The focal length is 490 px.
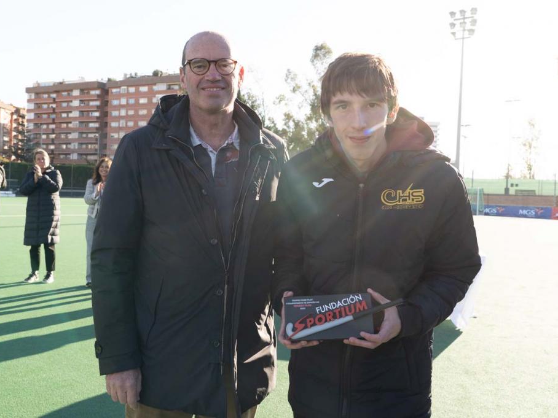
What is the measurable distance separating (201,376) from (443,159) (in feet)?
4.21

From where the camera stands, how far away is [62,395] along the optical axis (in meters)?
3.63

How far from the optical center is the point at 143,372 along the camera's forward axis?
2.05m

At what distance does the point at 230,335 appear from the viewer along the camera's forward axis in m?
2.01

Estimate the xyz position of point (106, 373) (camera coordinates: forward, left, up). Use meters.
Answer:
(1.93, 0.68, -0.65)

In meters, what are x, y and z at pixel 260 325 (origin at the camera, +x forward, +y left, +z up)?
(2.17, 0.08, -0.51)

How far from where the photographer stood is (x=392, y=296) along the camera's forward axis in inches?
69.5

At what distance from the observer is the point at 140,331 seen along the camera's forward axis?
2.04 m

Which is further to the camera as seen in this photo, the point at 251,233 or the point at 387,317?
the point at 251,233

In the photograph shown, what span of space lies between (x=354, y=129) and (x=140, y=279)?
3.50ft

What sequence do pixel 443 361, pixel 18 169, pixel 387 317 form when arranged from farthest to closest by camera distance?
1. pixel 18 169
2. pixel 443 361
3. pixel 387 317

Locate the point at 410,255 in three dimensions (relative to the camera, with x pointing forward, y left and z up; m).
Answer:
(1.77, -0.47, -0.17)

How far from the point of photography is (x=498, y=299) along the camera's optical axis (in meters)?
7.43

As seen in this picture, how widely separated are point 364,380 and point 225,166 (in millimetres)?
1050

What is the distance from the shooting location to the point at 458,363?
4.63 meters

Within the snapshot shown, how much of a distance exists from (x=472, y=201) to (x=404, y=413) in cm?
4219

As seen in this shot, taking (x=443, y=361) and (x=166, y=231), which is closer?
(x=166, y=231)

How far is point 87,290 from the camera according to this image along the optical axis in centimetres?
719

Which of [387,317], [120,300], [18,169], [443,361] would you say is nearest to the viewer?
[387,317]

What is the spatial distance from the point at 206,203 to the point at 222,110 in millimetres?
446

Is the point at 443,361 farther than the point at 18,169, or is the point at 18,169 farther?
the point at 18,169

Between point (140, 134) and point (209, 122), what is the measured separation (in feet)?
1.04

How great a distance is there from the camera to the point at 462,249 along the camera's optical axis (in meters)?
1.76
